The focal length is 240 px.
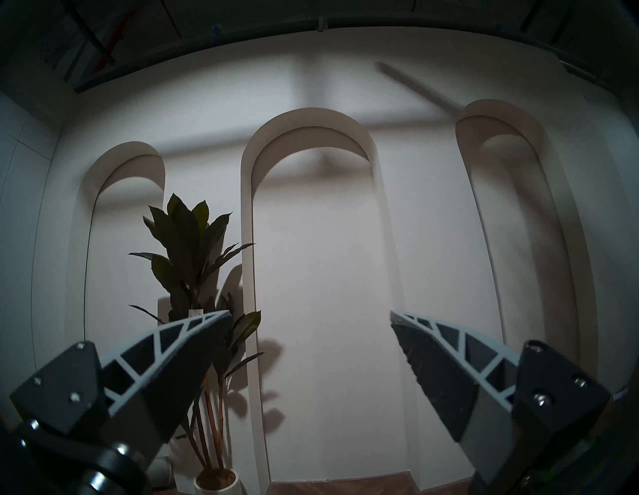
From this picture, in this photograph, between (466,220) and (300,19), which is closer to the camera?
(466,220)

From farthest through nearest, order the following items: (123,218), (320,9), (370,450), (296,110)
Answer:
(320,9) → (123,218) → (296,110) → (370,450)

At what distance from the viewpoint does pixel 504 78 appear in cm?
145.3

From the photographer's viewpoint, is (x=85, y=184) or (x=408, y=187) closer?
(x=408, y=187)

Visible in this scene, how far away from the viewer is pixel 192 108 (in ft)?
4.996

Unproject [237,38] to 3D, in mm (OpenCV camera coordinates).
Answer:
(-615, -1666, 1698)

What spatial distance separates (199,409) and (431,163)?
1723 mm

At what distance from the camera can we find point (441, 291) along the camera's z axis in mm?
1160

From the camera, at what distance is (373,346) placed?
1296 millimetres

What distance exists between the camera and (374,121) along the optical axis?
4.608ft

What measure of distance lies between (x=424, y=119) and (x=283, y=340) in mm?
1554

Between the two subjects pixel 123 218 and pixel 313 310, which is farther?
pixel 123 218

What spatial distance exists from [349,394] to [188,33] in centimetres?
456.9

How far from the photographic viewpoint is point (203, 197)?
4.459 feet

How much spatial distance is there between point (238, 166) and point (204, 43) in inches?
50.56

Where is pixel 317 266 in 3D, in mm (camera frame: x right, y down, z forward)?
(21, 120, 1421)

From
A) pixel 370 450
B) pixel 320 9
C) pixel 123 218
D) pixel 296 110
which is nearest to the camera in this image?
pixel 370 450

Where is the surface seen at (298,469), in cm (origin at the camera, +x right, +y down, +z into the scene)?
(-8.3, 125.0, 117.2)

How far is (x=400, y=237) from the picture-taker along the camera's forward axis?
1.235 meters

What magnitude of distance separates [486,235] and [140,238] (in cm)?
223.7

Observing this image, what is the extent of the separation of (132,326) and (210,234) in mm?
947

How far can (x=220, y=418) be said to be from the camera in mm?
1022

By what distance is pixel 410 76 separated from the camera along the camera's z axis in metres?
1.476
